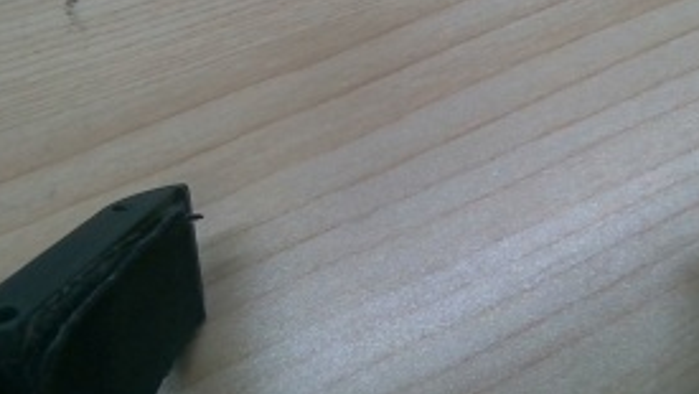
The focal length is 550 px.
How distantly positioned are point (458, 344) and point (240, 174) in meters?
0.05

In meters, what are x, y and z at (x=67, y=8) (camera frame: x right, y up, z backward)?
(-0.066, 0.045, -0.136)

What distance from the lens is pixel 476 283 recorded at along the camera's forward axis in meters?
0.10

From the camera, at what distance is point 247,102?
0.12m

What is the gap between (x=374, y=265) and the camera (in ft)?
0.34

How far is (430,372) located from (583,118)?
59 mm

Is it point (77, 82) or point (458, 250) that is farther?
point (77, 82)

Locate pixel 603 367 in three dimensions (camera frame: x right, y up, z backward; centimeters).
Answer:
(4.3, -2.9, -9.0)

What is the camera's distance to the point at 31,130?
0.12m

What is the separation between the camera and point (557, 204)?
10.2 cm

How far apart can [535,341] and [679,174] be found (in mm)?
45

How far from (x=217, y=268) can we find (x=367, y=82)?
0.05m

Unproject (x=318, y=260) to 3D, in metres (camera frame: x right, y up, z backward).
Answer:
(-0.005, -0.012, -0.104)

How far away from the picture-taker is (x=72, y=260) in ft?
0.22

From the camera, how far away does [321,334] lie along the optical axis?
3.88 inches

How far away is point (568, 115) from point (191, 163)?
0.254 ft

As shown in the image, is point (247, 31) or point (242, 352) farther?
point (247, 31)

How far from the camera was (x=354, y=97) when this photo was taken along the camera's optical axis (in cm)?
11.7

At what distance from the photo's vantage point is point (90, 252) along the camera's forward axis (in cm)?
6.8

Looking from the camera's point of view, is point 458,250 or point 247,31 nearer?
point 458,250

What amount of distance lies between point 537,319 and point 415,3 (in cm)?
7.5
